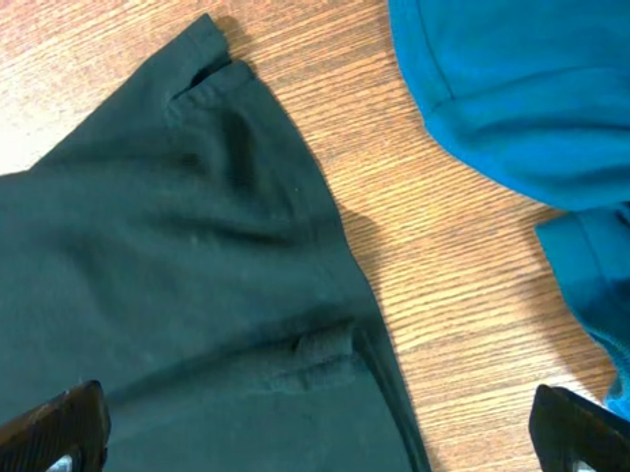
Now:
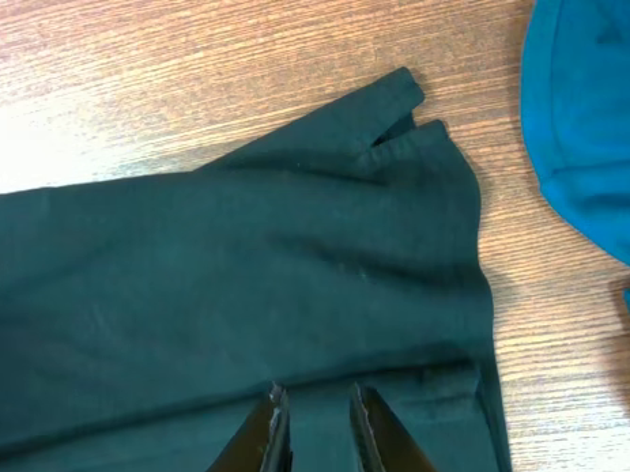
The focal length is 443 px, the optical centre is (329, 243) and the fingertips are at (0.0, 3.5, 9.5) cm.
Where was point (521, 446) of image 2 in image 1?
[447, 411]
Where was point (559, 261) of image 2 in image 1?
[461, 205]
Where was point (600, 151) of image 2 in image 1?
[488, 73]
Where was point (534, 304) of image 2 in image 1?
[439, 255]
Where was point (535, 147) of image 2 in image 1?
[414, 81]
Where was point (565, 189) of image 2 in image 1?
[452, 123]
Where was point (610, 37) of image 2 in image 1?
out of view
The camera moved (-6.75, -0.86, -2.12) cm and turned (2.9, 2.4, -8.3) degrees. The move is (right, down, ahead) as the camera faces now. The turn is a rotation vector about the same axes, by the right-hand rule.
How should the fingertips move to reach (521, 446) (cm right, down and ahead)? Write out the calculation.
Same point in image 1: (447, 411)
Lens distortion: small
Corrected for the turn = (447, 411) rotated by (-2.9, -2.4, 8.3) degrees = (402, 450)
Parallax in x = 402 - 521 = -119 px
Pixels from centre = 402 - 329 = 73 px
Depth = (focal length · move right - pixels from centre · move ahead) / parallax = (443 · (-6.75) - 73 · (-2.12)) / (-119) = (-2990.25 - (-154.76)) / (-119) = -2835.49 / (-119) = 23.8 cm
Right of the camera ≈ 10.5 cm
Down from the camera ≈ 11.1 cm
Offset = (right, down, depth) - fingertips = (10.5, 11.1, 23.8) - (0.0, 3.5, 9.5) = (10.5, 7.6, 14.3) cm
Between the fingers? no
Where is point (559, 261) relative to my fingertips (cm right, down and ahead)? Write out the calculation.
Same point in image 1: (461, 205)
Lens distortion: small
Corrected for the turn = (461, 205) rotated by (-2.9, -2.4, 8.3) degrees = (443, 246)
Parallax in x = 443 - 559 = -116 px
Pixels from centre = 443 - 329 = 114 px
Depth = (focal length · move right - pixels from centre · move ahead) / parallax = (443 · (-6.75) - 114 · (-2.12)) / (-116) = (-2990.25 - (-241.68)) / (-116) = -2748.57 / (-116) = 23.7 cm
Right of the camera = (x - centre x) · depth / focal length = (559 - 329) · 23.7 / 443 = 12.3 cm
Down from the camera = (y - centre y) · depth / focal length = (261 - 243) · 23.7 / 443 = 1.0 cm
Offset = (right, down, depth) - fingertips = (12.3, 1.0, 23.7) - (0.0, 3.5, 9.5) = (12.3, -2.5, 14.2) cm
Between the fingers? no
